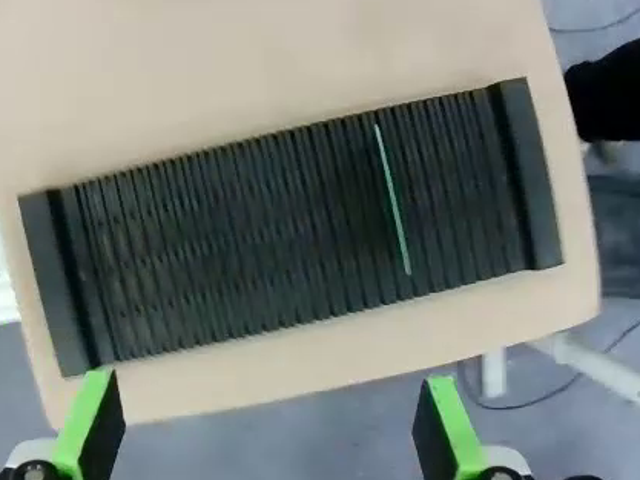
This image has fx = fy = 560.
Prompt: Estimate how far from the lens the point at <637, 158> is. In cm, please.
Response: ~151 cm

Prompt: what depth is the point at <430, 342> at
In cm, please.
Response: ~53 cm

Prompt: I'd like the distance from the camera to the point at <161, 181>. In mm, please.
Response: ~480 mm

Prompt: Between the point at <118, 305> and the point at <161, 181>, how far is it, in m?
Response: ~0.12 m

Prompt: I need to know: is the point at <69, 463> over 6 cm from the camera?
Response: Yes

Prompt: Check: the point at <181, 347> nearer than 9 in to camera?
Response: No

